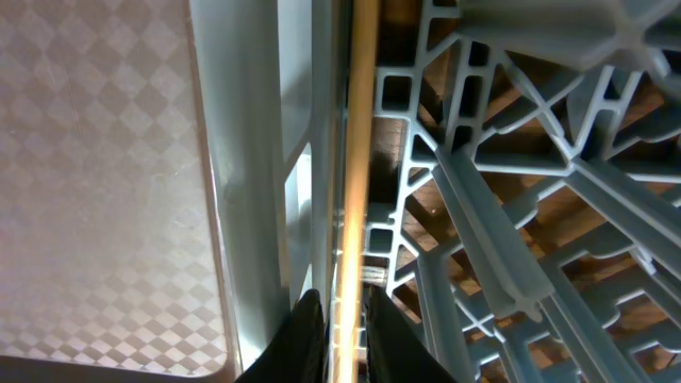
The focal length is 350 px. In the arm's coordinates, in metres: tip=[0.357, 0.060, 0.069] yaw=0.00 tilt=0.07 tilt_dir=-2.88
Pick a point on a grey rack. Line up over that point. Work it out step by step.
Grey rack: at (511, 245)
Where the gripper would land: (345, 221)
Offset right in the picture: about 0.041 m
Offset up in the picture: about 0.026 m (measured in the arm's xy plane; from this camera angle, the point appears below the landing spot)
Picture right, in the arm's axes = (cos(yaw), sin(yaw)) = (cos(0.00), sin(0.00)) = (1.000, 0.000)
Picture up, in the arm's axes = (-sin(yaw), cos(yaw)) = (0.000, 1.000)
Move = offset right * picture right + offset up * picture up = 0.041 * (1.000, 0.000) + 0.026 * (0.000, 1.000) = (0.041, 0.026) m
New position = tip + move = (0.357, 0.060) + (0.041, 0.026) = (0.398, 0.086) m
Distance to move = sqrt(0.041^2 + 0.026^2) = 0.049 m
Lined up to begin with (within 0.02 m)? 0.049 >= 0.02, so no
